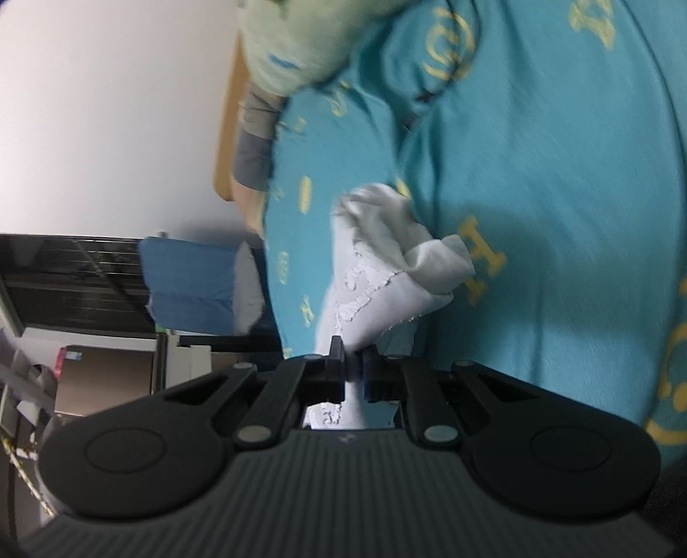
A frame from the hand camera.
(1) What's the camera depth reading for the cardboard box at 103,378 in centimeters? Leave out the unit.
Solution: 160.5
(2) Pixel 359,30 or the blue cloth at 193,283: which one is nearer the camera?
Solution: pixel 359,30
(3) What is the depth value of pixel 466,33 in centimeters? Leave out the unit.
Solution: 21.4
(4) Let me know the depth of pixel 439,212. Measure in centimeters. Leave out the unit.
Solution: 24.7
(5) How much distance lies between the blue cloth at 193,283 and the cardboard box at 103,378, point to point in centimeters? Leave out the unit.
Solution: 114.7
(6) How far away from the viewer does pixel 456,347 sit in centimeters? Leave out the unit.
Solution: 21.9
